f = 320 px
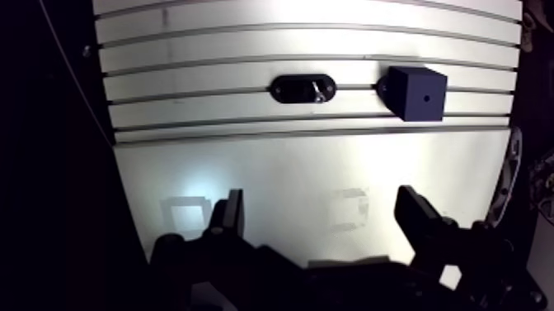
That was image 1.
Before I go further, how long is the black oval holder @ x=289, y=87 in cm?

11.0 centimetres

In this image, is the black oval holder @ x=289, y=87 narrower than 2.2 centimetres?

no

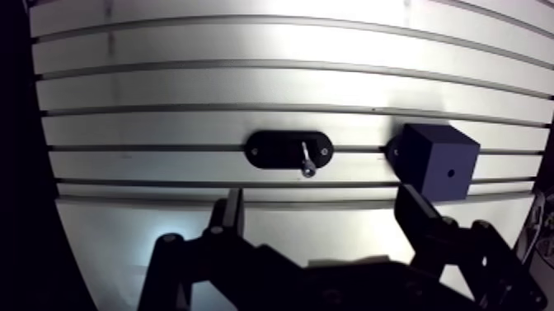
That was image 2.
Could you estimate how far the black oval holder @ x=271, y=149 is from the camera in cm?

36.1 centimetres

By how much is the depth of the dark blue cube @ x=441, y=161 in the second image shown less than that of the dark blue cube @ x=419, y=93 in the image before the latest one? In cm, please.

11.7 centimetres

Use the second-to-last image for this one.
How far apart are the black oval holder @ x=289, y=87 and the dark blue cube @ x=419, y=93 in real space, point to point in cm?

20.3 centimetres

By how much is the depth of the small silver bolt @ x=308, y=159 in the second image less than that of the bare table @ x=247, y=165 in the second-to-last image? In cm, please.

19.8 centimetres

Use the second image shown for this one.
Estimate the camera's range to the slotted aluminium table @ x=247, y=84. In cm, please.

34.7 centimetres

